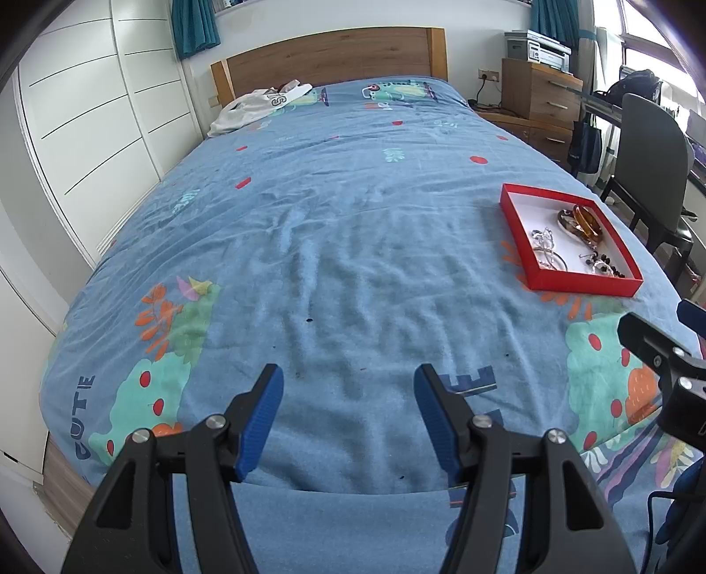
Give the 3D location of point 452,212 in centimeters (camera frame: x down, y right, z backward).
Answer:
(-13.0, 15.9, -38.2)

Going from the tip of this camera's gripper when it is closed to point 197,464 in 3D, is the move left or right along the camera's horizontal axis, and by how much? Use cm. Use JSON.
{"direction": "left", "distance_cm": 3.9}

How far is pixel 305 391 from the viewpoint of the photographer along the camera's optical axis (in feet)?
0.788

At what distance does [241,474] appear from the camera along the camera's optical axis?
0.058 m

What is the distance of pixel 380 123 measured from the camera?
768mm

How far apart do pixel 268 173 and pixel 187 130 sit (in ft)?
5.171

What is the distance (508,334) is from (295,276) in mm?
259

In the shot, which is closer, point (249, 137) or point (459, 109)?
point (249, 137)

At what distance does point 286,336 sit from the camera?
0.937ft

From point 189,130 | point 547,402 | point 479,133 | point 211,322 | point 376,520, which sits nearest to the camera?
point 376,520

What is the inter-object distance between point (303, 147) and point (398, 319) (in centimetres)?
60.5

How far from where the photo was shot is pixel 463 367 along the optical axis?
234mm

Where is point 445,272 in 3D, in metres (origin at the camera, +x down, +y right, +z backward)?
(-0.029, 0.113, -0.304)

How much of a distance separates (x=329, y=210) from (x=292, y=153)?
0.352 metres

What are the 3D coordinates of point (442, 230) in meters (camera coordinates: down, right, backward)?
(-0.093, 0.129, -0.353)

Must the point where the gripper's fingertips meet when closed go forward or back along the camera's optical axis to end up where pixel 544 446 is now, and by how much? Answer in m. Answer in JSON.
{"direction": "back", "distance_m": 0.074}

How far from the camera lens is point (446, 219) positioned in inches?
14.54

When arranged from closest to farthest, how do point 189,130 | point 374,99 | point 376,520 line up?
1. point 376,520
2. point 374,99
3. point 189,130

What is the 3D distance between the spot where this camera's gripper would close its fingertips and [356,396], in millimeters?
113

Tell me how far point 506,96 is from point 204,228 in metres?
2.096

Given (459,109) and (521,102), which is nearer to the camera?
(459,109)

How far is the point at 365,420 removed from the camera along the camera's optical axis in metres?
0.215

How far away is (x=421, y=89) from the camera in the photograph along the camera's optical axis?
1076 millimetres

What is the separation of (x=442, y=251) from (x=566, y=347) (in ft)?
0.631

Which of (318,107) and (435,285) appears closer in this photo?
(435,285)

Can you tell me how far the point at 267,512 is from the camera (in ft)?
0.519

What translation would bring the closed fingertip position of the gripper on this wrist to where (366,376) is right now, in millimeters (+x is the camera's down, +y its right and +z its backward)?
(38, 16, -111)
